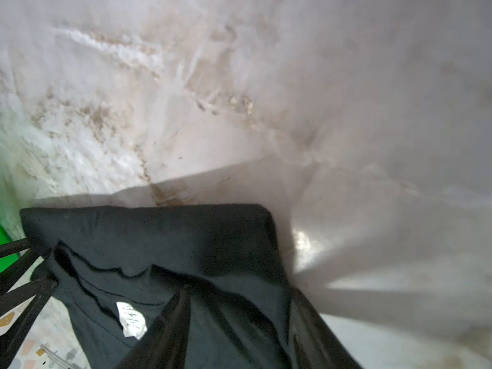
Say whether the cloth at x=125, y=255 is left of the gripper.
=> yes
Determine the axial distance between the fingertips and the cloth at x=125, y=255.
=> In the gripper's forward direction, the gap from the tips to the cloth at x=125, y=255 measures 0.031 m.
